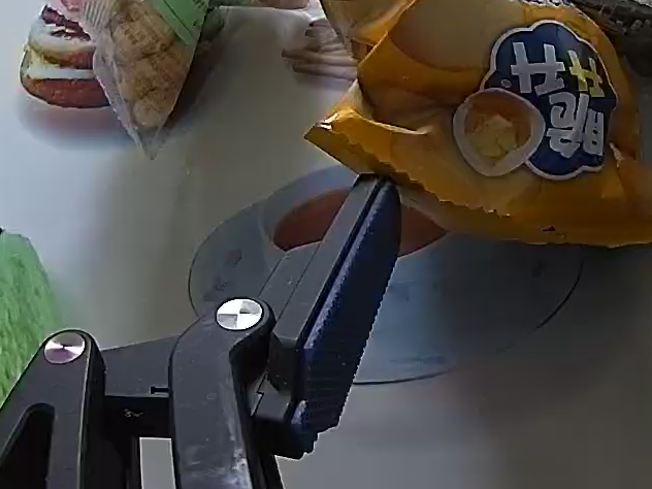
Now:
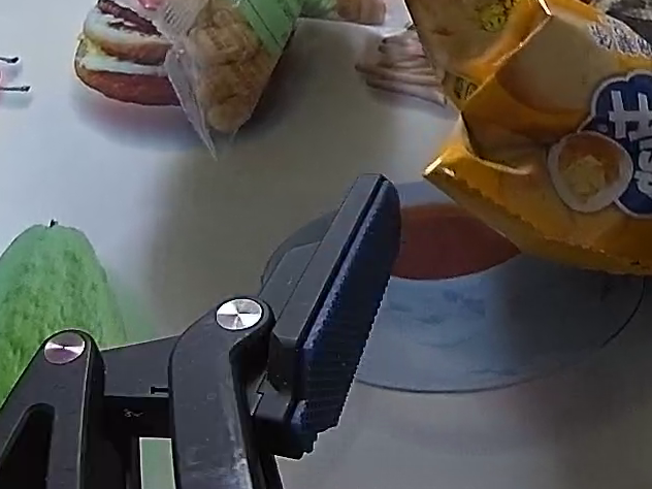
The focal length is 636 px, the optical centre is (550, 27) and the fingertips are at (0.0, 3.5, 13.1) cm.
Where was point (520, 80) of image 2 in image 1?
[415, 38]
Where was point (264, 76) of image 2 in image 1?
[183, 67]
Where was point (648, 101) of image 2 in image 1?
[556, 52]
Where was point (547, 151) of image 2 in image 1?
[452, 113]
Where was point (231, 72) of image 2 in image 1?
[148, 65]
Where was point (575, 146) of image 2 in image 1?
[481, 106]
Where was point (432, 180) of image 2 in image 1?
[321, 145]
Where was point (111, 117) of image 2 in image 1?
[54, 123]
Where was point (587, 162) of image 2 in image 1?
[496, 123]
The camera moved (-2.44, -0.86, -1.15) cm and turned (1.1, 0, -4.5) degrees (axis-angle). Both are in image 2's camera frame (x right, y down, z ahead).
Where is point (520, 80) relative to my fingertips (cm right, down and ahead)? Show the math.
Match in image 1: (415, 38)
Lens distortion: small
With the camera's turn undone = (415, 38) rotated by (-1.1, 0, 4.5) degrees = (414, 40)
Shift in x = 414 - 520 = -106 px
Pixels from centre = 414 - 550 = -136 px
Depth = (focal length * move right - pixels from centre * move ahead) / shift = (636 * (-2.44) - (-136) * (-1.15)) / (-106) = (-1551.84 - 156.4) / (-106) = -1708.24 / (-106) = 16.1 cm
Right of the camera = (x - centre x) * depth / focal length = (520 - 550) * 16.1 / 636 = -0.8 cm
Down from the camera = (y - centre y) * depth / focal length = (80 - 27) * 16.1 / 636 = 1.3 cm
From the fingertips = (right, down, depth) - fingertips = (-0.8, 1.3, 16.1) - (0.0, 3.5, 13.1) = (-0.8, -2.2, 3.0) cm
Would the fingertips close on that exact spot? no
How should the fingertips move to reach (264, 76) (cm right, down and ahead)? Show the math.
Match in image 1: (183, 67)
Lens distortion: too large to triangulate
Depth by eye: about 18.1 cm
Right of the camera: about -8.8 cm
Down from the camera: about 1.5 cm
From the fingertips = (right, down, depth) - fingertips = (-8.8, 1.5, 18.1) - (0.0, 3.5, 13.1) = (-8.8, -2.0, 5.0) cm
Would the fingertips close on that exact spot? no
